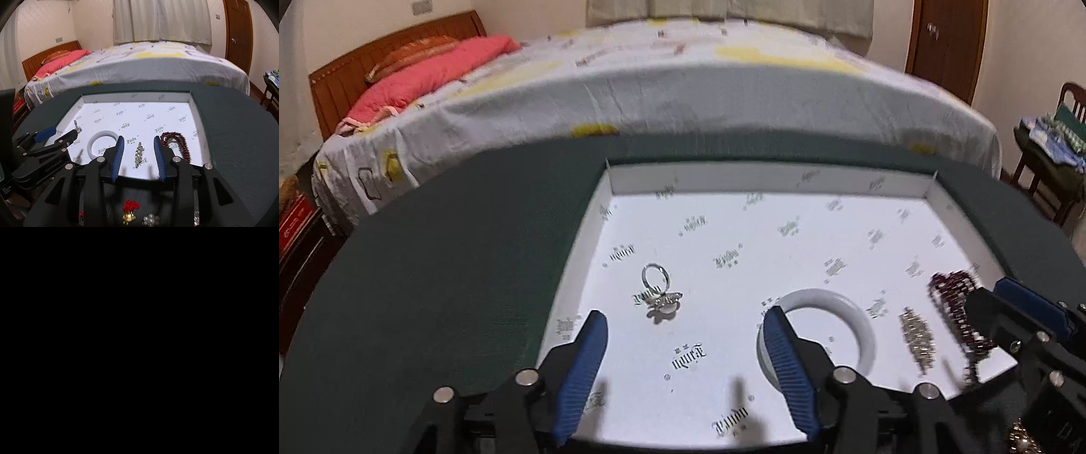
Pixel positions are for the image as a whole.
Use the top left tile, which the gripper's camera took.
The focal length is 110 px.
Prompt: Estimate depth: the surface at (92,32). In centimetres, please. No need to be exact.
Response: Approximately 149 cm.

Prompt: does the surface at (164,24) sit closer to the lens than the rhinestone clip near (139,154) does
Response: Nope.

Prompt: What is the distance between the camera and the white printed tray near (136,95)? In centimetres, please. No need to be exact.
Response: Approximately 28 cm.

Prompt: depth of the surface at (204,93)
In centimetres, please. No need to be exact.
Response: Approximately 32 cm.

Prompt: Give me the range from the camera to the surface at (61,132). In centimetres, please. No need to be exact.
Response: Approximately 22 cm.

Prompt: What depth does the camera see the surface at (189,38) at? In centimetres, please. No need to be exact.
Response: Approximately 125 cm.

